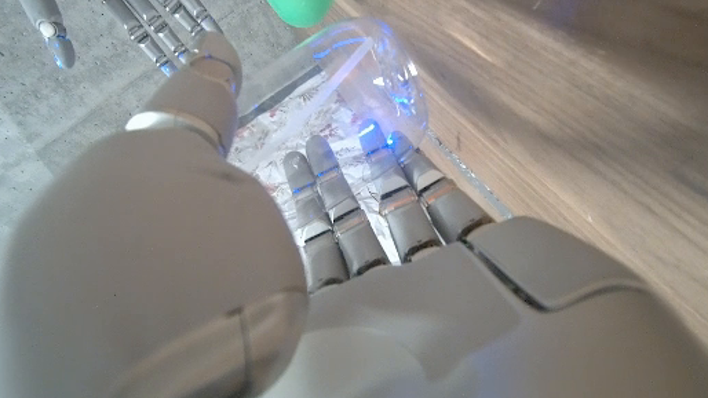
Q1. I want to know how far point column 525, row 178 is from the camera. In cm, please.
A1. 19.0 centimetres

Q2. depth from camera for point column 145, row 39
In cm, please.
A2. 34.3 centimetres

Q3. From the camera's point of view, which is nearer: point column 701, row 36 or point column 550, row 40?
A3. Point column 701, row 36

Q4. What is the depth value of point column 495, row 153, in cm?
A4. 21.0 centimetres

